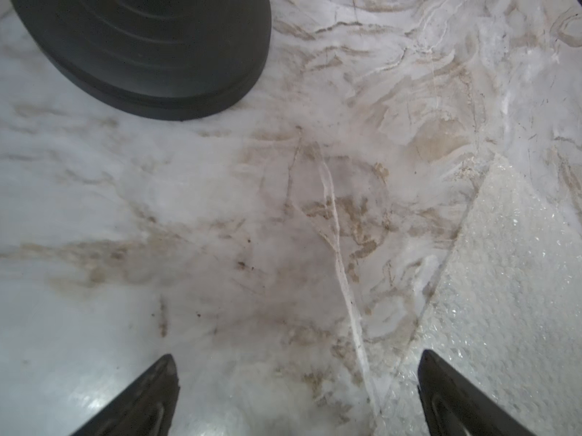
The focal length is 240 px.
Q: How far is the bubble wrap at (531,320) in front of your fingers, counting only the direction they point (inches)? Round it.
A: 3
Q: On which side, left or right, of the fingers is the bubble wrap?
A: right
